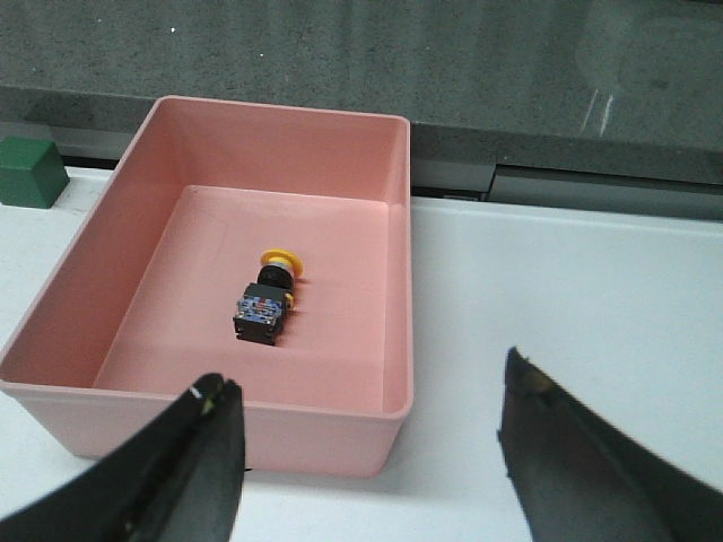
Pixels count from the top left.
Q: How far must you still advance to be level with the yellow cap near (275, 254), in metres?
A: 0.359m.
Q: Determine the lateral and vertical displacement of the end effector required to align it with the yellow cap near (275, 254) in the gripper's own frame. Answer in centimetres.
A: Left by 7.9cm / down by 9.7cm.
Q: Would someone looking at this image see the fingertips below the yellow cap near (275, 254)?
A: Yes.
